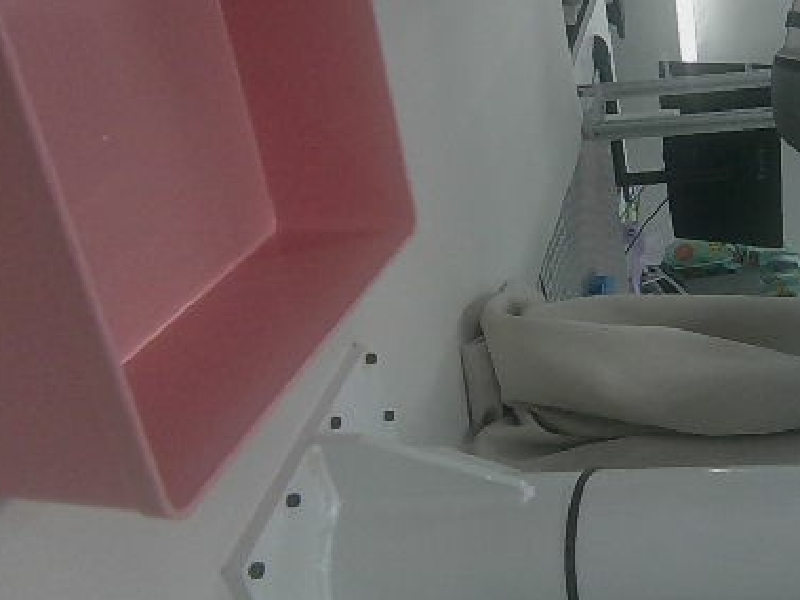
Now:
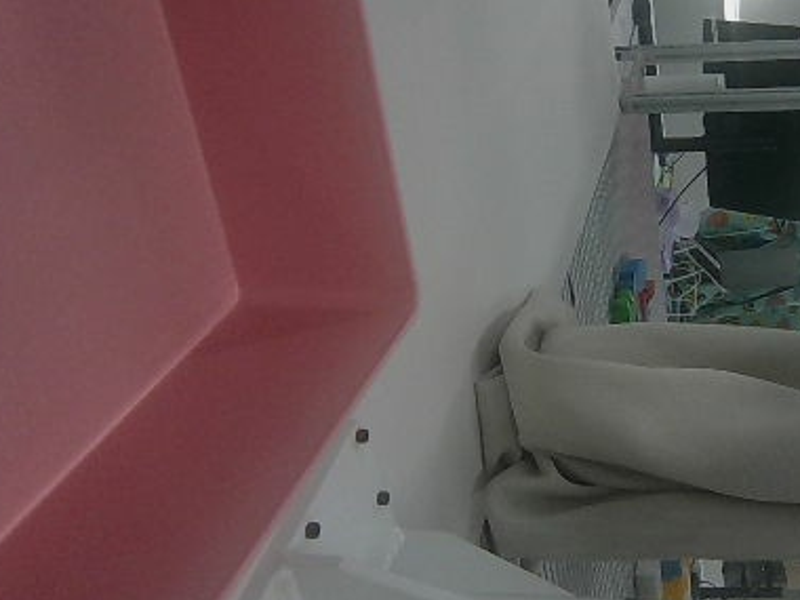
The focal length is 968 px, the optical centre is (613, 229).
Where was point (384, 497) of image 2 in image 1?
[390, 415]
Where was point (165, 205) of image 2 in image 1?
[224, 145]
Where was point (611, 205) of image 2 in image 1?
[578, 222]
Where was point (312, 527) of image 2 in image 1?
[335, 420]
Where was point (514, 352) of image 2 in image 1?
[494, 318]
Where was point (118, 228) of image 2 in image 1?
[195, 156]
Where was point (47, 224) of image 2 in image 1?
[150, 143]
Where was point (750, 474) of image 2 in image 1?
[700, 412]
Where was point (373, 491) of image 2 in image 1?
[381, 408]
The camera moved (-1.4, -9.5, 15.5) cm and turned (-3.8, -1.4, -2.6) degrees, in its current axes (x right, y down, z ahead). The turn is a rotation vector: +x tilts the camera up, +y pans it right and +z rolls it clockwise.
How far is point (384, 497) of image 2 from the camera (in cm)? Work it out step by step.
In image 1: (390, 415)
Lens distortion: small
Without the rotation = (390, 415) rotated by (3.8, 1.4, 2.6) degrees = (410, 339)
Shift in y = 339 - 497 = -158 px
Pixels from centre = 339 - 229 = 110 px
Depth = (focal length · move down - pixels from centre · move ahead) / shift = (968 · (-9.5) - 110 · 15.5) / (-158) = (-9196 - 1705) / (-158) = -10901 / (-158) = 69.0 cm
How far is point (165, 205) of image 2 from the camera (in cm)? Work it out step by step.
In image 1: (224, 145)
Lens distortion: small
Without the rotation = (224, 145) rotated by (3.8, 1.4, 2.6) degrees = (254, 64)
Shift in y = 64 - 205 = -141 px
Pixels from centre = 64 - 229 = -165 px
Depth = (focal length · move down - pixels from centre · move ahead) / shift = (968 · (-9.5) - (-165) · 15.5) / (-141) = (-9196 - (-2557.5)) / (-141) = -6638.5 / (-141) = 47.1 cm
